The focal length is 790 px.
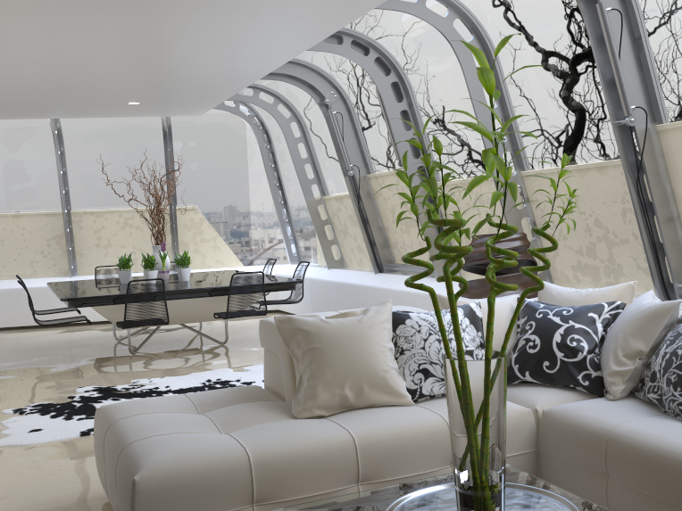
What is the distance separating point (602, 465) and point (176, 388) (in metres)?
4.38

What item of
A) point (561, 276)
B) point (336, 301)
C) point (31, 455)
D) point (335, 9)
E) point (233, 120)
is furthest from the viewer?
point (233, 120)

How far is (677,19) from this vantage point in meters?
4.79

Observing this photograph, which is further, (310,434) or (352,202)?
(352,202)

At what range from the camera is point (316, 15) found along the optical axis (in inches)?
229

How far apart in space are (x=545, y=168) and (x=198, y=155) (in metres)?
6.96

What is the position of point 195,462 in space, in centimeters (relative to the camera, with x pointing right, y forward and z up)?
(-57, 313, -81)

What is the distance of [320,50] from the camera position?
7.63m

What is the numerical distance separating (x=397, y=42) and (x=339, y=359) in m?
4.59

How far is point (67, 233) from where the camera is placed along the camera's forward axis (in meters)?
12.0

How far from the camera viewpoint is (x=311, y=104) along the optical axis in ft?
33.5

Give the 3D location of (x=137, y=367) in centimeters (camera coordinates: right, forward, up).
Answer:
(-204, 807, -113)

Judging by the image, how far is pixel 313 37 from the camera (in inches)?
257

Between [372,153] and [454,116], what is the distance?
1.97 metres

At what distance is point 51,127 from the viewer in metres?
11.3

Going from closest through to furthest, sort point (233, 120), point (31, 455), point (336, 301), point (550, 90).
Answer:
point (31, 455), point (550, 90), point (336, 301), point (233, 120)

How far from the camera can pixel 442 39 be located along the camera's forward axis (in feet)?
23.0

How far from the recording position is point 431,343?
393 cm

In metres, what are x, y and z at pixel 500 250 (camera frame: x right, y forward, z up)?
(0.50, 2.48, 0.02)

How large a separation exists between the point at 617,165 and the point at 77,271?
9.18 m

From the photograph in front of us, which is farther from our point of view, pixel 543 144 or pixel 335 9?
pixel 543 144

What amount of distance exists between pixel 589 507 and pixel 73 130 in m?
10.7

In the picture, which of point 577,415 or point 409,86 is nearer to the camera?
point 577,415
